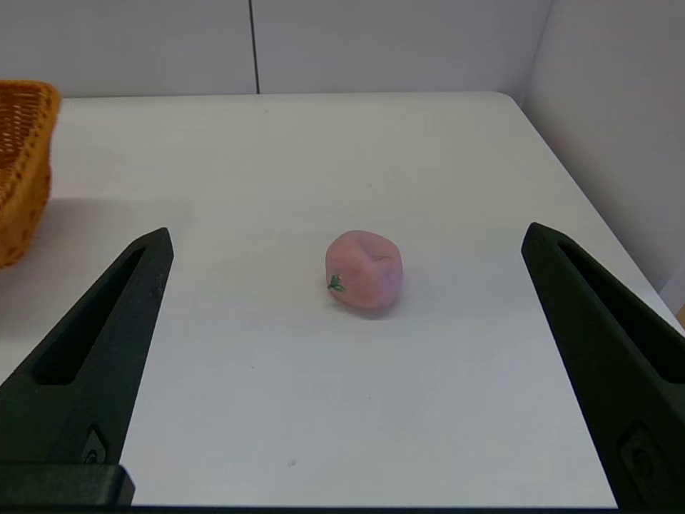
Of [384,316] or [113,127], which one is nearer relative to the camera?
[384,316]

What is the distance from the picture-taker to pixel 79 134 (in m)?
0.547

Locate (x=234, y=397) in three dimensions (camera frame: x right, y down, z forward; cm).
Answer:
(-7.5, 9.9, 31.2)

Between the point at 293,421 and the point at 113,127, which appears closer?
the point at 293,421

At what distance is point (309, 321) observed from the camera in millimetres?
369

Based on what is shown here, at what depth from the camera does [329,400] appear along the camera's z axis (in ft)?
1.049

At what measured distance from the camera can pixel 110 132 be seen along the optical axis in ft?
1.826

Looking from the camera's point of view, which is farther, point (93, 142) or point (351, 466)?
point (93, 142)

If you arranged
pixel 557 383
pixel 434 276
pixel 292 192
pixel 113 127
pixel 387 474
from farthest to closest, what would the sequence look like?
pixel 113 127 → pixel 292 192 → pixel 434 276 → pixel 557 383 → pixel 387 474

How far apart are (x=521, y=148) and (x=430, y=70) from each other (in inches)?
6.55

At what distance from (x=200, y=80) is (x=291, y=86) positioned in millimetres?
127

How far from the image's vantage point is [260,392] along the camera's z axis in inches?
12.52

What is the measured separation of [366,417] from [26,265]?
1.087 ft

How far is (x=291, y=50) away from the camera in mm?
612

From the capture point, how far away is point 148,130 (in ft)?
1.856

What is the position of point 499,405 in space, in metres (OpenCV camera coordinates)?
(0.109, 0.104, 0.333)

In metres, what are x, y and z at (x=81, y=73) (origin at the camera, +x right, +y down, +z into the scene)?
(-0.364, -0.261, 0.592)

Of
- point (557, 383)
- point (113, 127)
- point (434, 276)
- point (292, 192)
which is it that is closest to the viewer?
point (557, 383)

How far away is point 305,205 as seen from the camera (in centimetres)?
47.6

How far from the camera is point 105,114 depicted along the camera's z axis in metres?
0.589

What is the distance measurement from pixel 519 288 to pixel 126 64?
1.844 ft

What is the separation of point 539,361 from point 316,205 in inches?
9.73

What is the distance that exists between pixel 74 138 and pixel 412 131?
1.421 feet
